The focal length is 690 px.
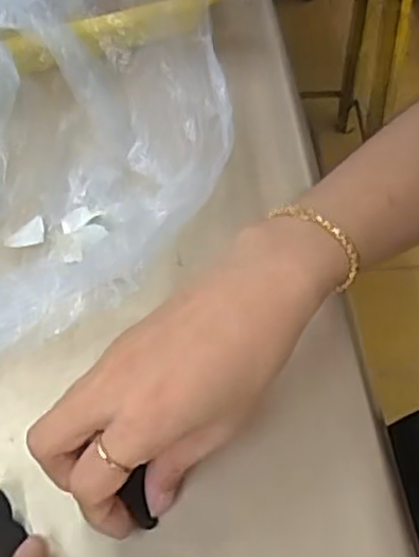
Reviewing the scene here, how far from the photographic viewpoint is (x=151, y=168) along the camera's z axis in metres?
0.435

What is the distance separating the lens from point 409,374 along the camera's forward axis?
112.1 centimetres

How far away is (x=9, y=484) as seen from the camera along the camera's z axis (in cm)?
34.3

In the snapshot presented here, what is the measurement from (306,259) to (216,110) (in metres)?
0.165

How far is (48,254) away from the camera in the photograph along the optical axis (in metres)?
0.410

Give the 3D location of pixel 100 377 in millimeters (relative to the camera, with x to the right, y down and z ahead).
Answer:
(-48, 42, 301)

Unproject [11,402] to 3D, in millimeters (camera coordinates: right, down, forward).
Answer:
(-104, 64, 362)

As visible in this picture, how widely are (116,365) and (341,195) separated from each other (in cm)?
13.6

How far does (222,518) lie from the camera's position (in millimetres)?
338

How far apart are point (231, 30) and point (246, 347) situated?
1.051 ft

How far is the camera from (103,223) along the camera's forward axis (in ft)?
1.359

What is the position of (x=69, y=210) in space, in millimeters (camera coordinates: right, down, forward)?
(-88, -44, 424)

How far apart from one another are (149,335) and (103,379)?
2.7 cm

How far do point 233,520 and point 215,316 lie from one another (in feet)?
0.345

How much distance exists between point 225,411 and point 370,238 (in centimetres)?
11.0

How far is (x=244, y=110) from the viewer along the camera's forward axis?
49.4 cm

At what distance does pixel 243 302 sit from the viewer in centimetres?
29.8

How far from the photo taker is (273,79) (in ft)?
1.614
